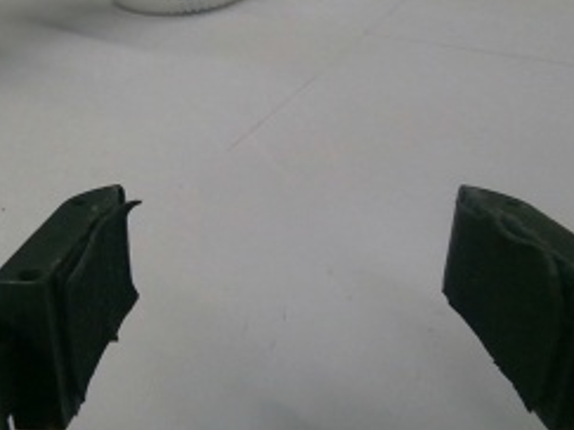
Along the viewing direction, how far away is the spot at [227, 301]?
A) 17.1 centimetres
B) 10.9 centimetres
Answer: A)
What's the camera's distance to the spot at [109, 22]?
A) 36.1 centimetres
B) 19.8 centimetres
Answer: A)
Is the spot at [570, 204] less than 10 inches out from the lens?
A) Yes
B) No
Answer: A)
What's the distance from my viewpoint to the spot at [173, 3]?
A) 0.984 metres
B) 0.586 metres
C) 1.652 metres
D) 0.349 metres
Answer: D)
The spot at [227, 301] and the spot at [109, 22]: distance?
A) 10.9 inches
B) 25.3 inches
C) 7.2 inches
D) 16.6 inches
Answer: A)
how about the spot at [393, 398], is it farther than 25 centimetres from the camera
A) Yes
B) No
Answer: B)
